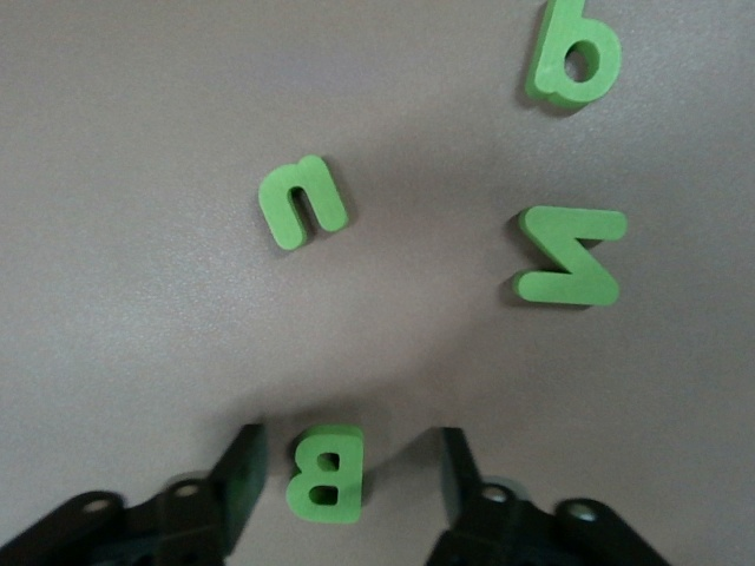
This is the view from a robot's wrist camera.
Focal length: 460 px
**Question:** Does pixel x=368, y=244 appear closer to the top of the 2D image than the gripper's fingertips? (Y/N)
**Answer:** Y

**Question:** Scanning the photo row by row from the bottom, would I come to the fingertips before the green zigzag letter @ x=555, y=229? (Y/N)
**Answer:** Y

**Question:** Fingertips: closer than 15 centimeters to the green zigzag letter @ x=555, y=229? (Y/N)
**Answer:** Y

